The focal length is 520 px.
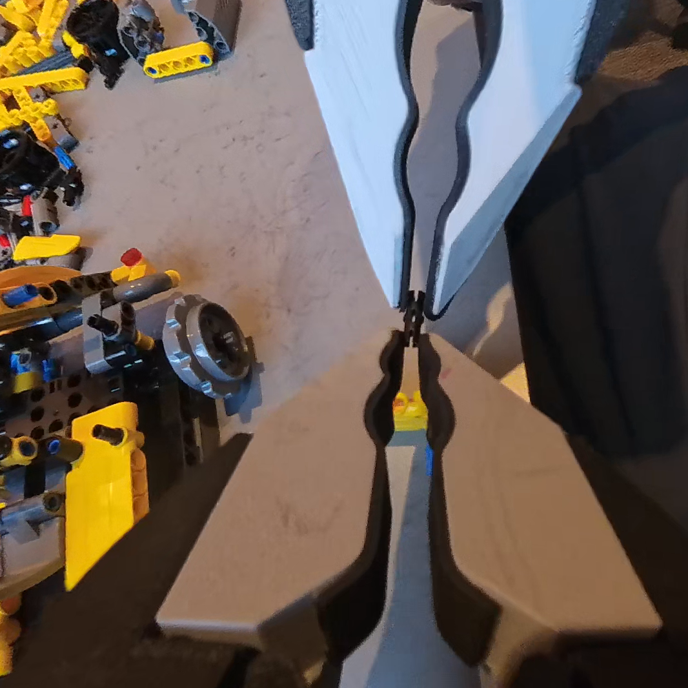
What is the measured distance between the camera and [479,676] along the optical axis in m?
0.144

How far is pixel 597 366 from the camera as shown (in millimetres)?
253

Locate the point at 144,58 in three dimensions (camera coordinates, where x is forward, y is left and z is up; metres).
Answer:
(0.312, 0.102, 0.151)

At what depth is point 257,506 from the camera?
0.081 meters

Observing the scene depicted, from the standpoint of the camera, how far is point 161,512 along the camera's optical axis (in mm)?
82

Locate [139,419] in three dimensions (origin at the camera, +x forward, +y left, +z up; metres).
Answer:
(0.199, 0.071, -0.029)

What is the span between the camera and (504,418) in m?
0.095

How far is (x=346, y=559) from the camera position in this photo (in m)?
0.071

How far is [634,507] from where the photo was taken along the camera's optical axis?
0.073 metres

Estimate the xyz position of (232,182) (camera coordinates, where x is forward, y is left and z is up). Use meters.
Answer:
(0.262, 0.049, 0.074)

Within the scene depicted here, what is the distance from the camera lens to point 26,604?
177mm

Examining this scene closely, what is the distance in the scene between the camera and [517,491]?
0.079 metres
